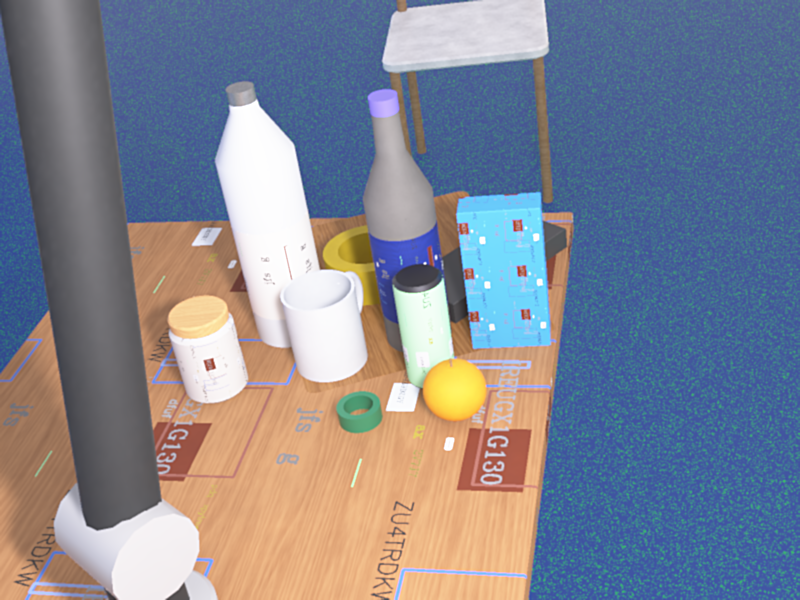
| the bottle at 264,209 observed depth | 4.1 ft |
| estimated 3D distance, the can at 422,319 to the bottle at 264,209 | 0.7 ft |
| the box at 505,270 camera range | 4.0 ft |
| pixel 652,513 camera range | 7.0 ft |
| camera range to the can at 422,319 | 3.9 ft |
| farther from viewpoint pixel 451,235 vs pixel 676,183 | pixel 676,183 |
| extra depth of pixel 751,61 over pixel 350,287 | 8.3 ft |
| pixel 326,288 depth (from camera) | 4.3 ft |
